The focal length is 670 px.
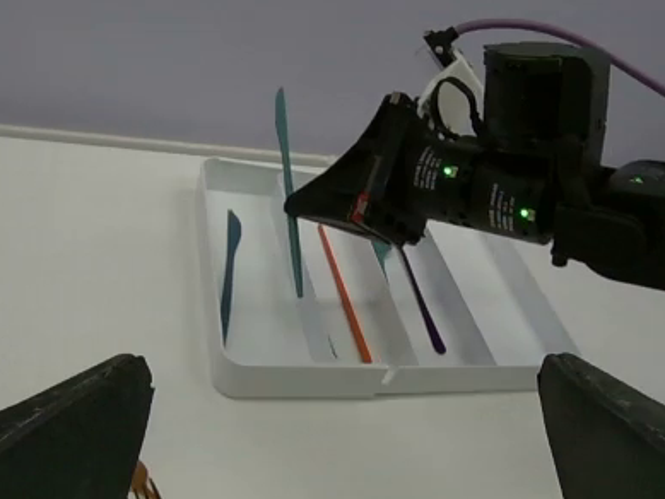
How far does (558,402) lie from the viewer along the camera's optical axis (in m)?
0.131

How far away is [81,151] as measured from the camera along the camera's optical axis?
70.1 centimetres

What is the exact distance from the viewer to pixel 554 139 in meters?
0.386

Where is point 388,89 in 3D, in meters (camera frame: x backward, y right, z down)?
(-0.809, 0.068, -0.190)

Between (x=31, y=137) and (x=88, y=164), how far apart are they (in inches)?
2.96

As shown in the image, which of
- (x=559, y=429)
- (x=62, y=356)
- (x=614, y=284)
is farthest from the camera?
(x=614, y=284)

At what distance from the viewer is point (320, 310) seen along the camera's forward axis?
2.029 ft

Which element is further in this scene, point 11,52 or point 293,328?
point 11,52

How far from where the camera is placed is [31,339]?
51.0cm

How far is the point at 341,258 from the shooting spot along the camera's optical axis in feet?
2.246

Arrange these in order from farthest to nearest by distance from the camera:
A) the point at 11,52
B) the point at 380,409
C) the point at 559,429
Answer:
the point at 11,52 > the point at 380,409 > the point at 559,429

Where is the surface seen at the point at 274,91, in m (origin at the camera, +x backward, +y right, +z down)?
(-0.774, -0.065, -0.178)

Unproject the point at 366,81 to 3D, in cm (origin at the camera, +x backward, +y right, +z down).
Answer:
(-79.5, 4.1, -19.6)

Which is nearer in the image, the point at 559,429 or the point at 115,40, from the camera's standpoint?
the point at 559,429

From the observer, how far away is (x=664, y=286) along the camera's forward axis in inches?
14.40

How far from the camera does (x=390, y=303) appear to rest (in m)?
0.636

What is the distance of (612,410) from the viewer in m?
0.103

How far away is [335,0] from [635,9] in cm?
38.3

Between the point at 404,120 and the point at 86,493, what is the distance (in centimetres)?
37.0

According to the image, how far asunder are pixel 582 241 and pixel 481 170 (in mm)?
79

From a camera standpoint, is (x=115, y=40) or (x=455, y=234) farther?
(x=455, y=234)

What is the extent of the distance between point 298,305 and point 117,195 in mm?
210

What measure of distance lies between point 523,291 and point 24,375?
1.622ft
